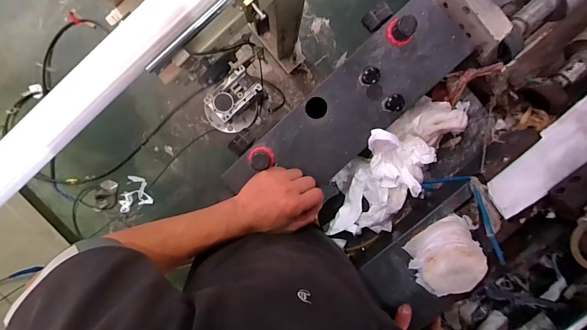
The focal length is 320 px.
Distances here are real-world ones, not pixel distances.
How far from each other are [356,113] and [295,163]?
116 mm

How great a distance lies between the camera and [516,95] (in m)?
0.537

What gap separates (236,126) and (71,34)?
3.312ft

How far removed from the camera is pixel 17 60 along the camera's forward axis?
133.2 centimetres

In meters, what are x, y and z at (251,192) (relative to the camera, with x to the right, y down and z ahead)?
(-0.057, 0.037, 0.440)

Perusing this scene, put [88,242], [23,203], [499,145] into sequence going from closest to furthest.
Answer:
[88,242], [499,145], [23,203]

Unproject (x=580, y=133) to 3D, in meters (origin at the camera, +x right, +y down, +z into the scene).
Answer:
(0.429, -0.047, 0.480)

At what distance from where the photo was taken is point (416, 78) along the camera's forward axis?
0.464 meters

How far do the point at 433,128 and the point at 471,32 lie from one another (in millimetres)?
149

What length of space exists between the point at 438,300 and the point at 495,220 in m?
0.153

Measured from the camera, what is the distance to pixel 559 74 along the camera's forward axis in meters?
0.518

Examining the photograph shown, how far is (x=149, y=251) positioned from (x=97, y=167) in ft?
4.022

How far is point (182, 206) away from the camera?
144.0 centimetres

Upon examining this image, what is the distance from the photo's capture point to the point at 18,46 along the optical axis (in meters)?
1.329

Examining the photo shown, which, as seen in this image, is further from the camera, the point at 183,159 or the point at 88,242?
the point at 183,159

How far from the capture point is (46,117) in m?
0.589

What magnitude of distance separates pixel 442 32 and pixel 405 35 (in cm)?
6.9

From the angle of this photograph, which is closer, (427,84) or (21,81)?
(427,84)

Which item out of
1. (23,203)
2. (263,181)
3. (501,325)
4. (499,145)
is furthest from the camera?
(23,203)

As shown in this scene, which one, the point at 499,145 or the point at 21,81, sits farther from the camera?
the point at 21,81

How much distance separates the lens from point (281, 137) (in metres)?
0.473

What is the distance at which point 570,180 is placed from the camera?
0.458 m

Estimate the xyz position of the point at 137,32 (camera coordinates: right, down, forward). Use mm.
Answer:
(-277, -236, 569)
